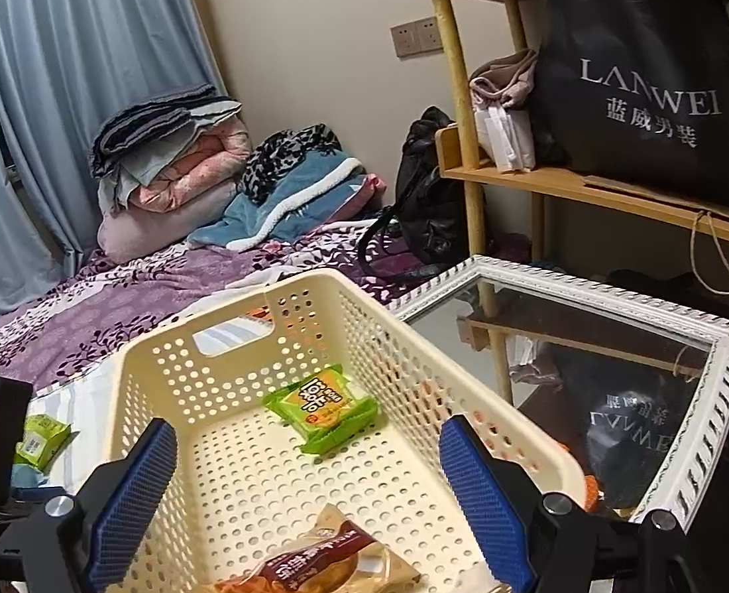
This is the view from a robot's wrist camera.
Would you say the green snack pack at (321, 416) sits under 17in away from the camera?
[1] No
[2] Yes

[2]

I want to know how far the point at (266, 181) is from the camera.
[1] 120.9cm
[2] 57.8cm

[1]

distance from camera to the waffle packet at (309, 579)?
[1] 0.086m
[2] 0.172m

[2]

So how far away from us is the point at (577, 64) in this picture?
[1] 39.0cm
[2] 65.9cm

[1]

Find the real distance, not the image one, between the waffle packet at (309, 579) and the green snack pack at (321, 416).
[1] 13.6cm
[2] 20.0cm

[1]

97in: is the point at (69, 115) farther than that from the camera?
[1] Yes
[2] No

[2]

